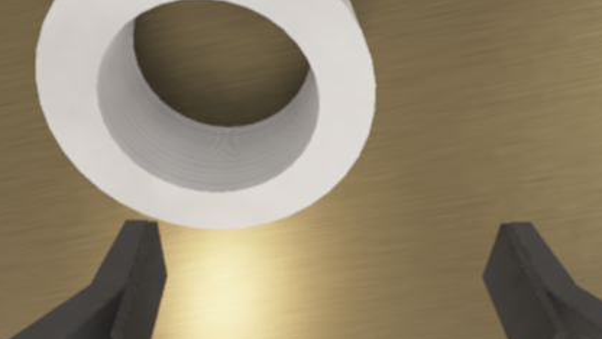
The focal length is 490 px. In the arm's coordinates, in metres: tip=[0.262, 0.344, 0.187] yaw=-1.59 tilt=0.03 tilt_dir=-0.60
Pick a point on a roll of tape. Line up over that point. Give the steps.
Roll of tape: pixel (177, 147)
Spot straight below the gripper: (305, 47)
Error right in the image ≈ -0.053 m
Error up in the image ≈ -0.035 m
Image right, in the arm's axes = (cos(yaw), sin(yaw)) = (cos(-1.59), sin(-1.59)) = (-0.019, -1.000)
Image up, in the arm's axes = (-sin(yaw), cos(yaw)) = (1.000, -0.019)
Move = error right × image right + error up × image up = -0.053 × (-0.019, -1.000) + (-0.035) × (1.000, -0.019) = (-0.034, 0.054) m
Target = tip + move = (0.262, 0.344) + (-0.034, 0.054) = (0.228, 0.398) m
Length of the move = √((-0.034)² + 0.054²) = 0.064 m
Lined up already (within 0.02 m)? 0.064 ≥ 0.02, so no
